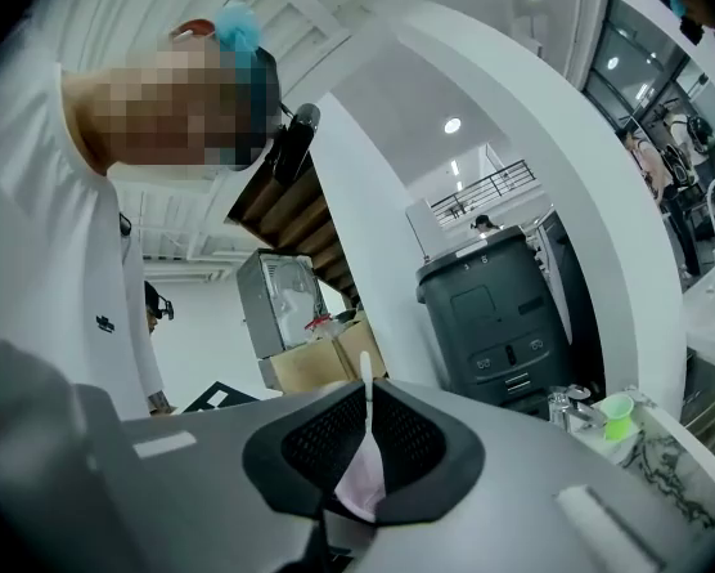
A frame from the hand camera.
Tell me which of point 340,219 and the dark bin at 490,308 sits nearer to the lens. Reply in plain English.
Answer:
Looks like the dark bin at 490,308.
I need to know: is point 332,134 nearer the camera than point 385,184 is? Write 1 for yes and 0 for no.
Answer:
1
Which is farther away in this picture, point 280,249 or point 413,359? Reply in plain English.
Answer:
Point 280,249 is farther.
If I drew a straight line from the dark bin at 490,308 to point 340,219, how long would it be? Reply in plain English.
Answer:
I get 78.8 centimeters.
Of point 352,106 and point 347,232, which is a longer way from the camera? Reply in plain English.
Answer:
I think point 352,106.
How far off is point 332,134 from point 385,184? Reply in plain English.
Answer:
It comes to 90.1 centimeters.
